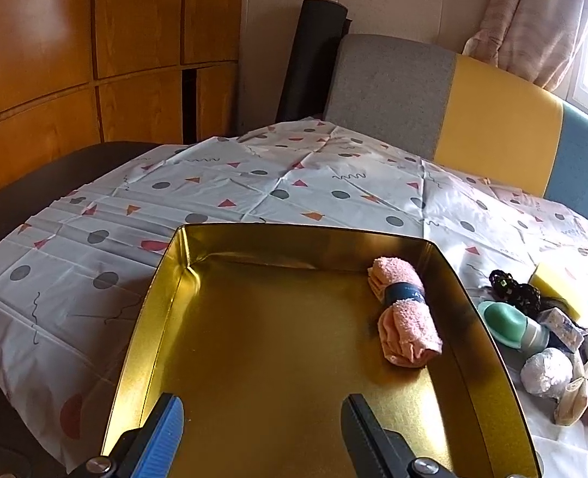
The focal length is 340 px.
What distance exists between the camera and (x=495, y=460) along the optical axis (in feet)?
0.591

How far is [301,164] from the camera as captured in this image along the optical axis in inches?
24.82

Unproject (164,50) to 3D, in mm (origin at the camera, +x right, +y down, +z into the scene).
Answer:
(-408, -672, 959)

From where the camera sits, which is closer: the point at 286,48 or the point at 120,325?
the point at 120,325

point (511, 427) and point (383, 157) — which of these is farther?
point (383, 157)

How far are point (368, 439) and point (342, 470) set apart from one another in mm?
146

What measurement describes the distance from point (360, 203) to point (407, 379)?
0.323m

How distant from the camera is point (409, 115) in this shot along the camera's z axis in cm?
96.7

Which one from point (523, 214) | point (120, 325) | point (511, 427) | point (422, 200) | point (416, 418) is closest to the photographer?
point (511, 427)

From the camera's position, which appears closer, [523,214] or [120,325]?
[120,325]

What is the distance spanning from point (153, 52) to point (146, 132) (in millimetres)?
286

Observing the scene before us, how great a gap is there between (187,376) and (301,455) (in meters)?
0.107

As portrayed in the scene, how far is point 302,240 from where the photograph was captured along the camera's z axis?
1.156 ft

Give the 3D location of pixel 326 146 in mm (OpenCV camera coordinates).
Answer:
(78, -223, 780)

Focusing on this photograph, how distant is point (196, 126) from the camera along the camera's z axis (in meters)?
1.213

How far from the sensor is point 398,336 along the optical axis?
258 millimetres

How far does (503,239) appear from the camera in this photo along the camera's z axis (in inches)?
21.94

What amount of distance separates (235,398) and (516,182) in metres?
1.032

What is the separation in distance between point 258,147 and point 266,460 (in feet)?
2.168

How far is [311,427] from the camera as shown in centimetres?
21.1

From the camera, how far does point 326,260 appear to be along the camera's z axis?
362 mm

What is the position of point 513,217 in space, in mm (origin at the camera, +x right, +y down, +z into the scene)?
(512, -78, 664)

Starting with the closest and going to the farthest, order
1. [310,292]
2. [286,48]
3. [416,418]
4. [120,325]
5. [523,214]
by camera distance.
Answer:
[416,418], [120,325], [310,292], [523,214], [286,48]
